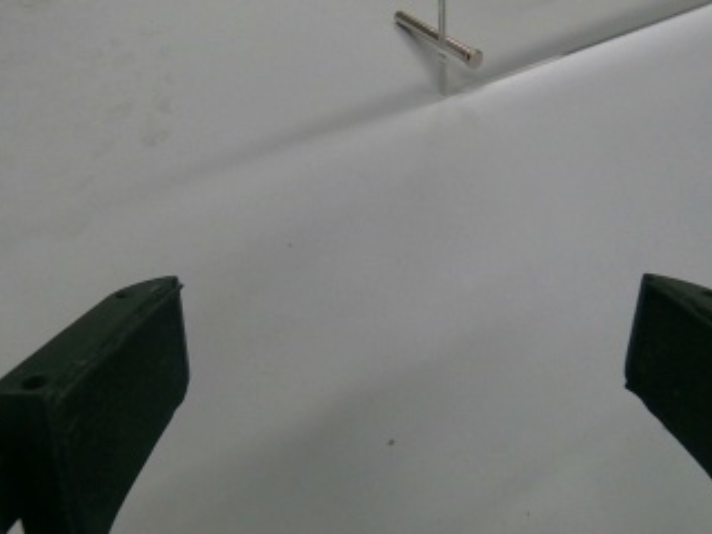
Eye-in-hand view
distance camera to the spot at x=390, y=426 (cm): 13.7
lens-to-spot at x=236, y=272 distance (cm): 17.0
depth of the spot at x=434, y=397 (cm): 14.1
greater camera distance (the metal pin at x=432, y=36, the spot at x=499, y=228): metal pin at x=432, y=36
